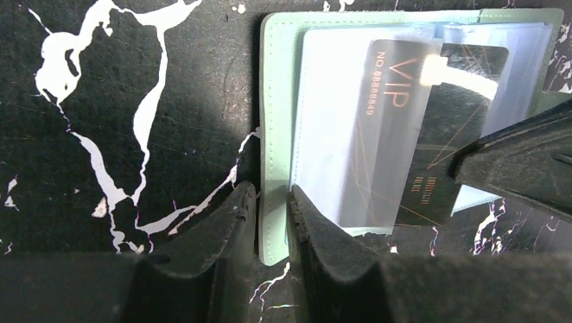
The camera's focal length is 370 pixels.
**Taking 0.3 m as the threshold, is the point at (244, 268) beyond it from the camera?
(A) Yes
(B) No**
B

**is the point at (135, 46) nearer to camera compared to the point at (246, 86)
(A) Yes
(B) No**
A

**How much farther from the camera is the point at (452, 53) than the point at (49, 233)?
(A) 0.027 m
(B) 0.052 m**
A

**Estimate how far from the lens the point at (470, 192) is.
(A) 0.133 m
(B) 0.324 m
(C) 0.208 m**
C

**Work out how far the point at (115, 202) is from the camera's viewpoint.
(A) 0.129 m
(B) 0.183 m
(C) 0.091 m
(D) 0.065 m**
A

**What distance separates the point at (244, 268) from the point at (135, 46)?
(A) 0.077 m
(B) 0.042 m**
A

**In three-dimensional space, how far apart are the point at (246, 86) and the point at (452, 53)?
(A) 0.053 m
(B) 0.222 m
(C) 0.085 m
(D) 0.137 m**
C

